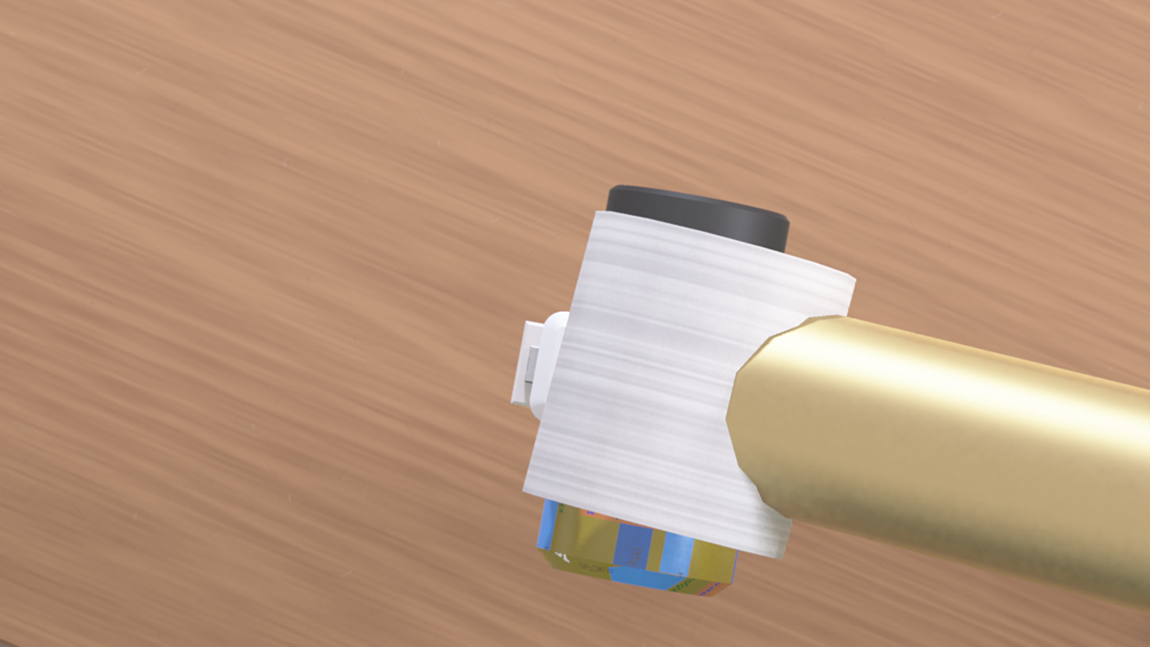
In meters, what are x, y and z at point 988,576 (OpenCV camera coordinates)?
(0.173, 0.106, 1.797)

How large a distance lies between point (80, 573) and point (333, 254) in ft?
0.558

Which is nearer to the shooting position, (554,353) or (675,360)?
(675,360)

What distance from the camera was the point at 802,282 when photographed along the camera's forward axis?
1268 mm

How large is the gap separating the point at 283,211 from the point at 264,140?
31 mm

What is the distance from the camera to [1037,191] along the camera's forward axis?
5.908 ft

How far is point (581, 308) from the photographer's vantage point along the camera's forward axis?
50.60 inches

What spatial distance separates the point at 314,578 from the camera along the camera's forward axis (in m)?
1.796

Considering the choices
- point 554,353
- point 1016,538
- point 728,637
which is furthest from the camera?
point 728,637

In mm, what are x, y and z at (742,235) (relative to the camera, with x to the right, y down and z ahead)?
(58, -31, 1505)

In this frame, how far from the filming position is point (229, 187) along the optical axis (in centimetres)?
180.0

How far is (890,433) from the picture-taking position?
1240 mm

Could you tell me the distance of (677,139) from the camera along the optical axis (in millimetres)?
1801

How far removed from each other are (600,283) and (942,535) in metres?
0.128

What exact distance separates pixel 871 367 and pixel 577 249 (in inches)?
21.97

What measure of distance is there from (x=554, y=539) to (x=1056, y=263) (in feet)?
1.217

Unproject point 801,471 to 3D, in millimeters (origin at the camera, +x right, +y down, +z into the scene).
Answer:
(66, 43, 1254)

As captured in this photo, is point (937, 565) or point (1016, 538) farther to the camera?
point (937, 565)

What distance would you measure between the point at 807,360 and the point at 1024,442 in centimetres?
7.2

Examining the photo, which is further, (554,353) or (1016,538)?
(554,353)

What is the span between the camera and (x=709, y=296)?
1260 millimetres

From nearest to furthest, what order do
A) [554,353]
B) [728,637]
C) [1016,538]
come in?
[1016,538]
[554,353]
[728,637]

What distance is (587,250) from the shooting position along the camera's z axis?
1298 mm
